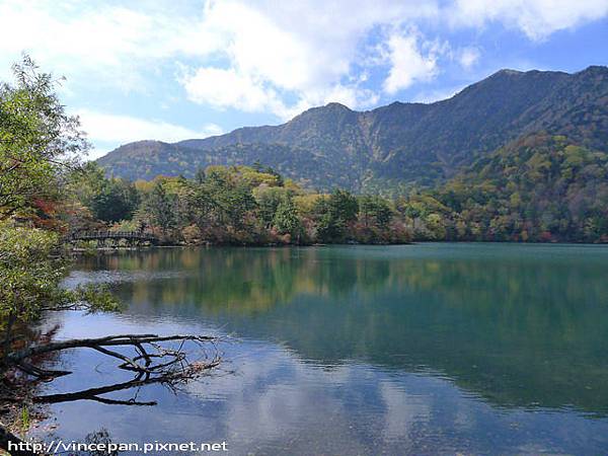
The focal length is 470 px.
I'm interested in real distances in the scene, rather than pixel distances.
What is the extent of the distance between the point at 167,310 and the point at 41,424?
11.6 m

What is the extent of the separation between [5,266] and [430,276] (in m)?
30.3

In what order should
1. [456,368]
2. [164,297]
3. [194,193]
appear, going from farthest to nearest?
[194,193], [164,297], [456,368]

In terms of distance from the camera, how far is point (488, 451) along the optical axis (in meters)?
8.22

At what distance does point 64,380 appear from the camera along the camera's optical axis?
11078 mm

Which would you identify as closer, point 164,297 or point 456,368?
point 456,368

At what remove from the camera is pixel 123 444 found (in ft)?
26.7

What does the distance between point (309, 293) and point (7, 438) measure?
20886mm

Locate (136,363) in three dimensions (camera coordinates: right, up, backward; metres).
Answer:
(-4.25, -3.43, -11.84)

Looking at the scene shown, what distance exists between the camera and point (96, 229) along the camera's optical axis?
63.1 m

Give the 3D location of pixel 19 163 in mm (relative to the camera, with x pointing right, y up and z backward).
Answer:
(-5210, 1179, -8555)

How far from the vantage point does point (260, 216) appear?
7450 centimetres

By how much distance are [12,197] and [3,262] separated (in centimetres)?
137

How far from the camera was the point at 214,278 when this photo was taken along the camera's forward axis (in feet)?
103

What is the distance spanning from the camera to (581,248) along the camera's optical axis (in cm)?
7644

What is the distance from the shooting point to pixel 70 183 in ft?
36.9

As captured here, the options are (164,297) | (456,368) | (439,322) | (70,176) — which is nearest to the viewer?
(70,176)

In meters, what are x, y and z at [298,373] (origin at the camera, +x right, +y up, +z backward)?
(-0.15, -3.86, -12.39)

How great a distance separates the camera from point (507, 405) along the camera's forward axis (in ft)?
34.0

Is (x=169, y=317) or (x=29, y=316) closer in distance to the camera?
(x=29, y=316)

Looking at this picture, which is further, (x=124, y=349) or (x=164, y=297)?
(x=164, y=297)

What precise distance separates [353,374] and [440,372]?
2.41 m

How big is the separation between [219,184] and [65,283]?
51480 mm
